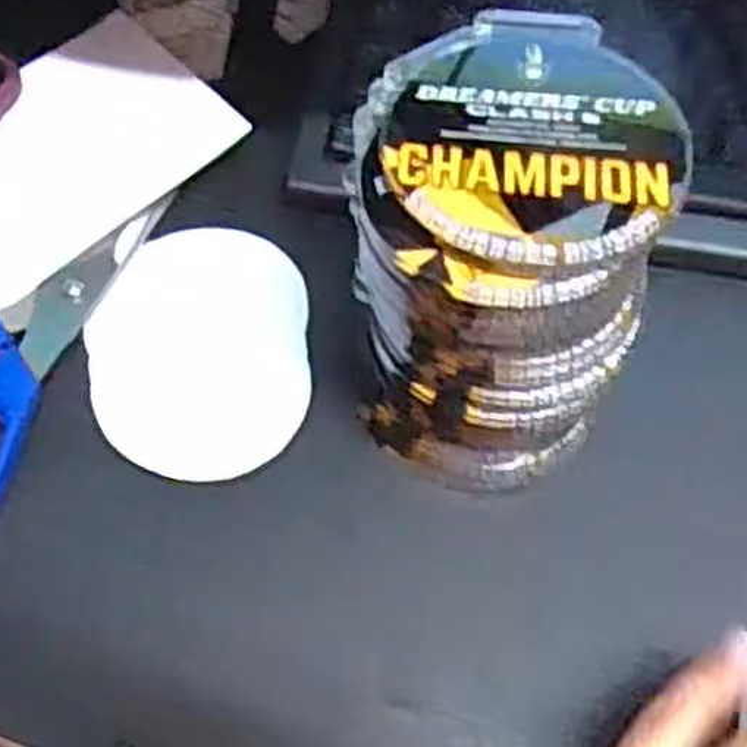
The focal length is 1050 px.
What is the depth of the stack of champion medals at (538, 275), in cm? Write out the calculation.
Edge pixels: (515, 11), (515, 487)
True size ≈ 14.3 cm
Size in pixels = 487 - 11 = 476 px
Depth = focal length × true size / size in pixels = 1050 × 14.3 / 476 = 31.5 cm
